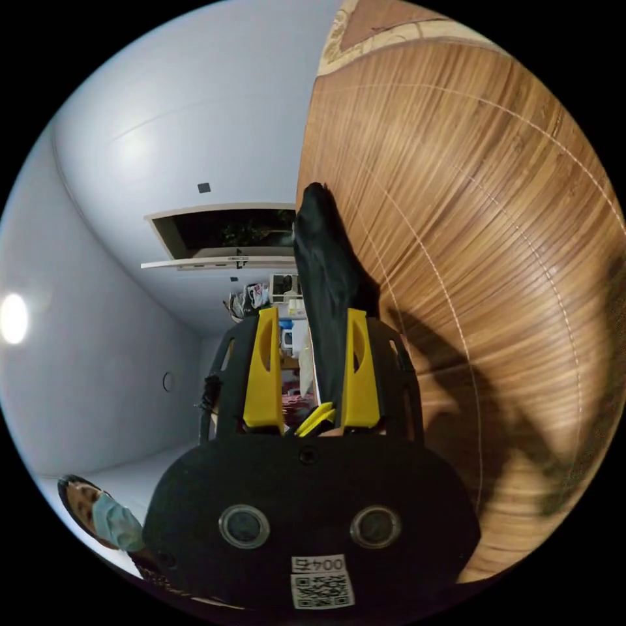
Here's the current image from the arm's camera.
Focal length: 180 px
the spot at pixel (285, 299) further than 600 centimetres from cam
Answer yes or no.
no

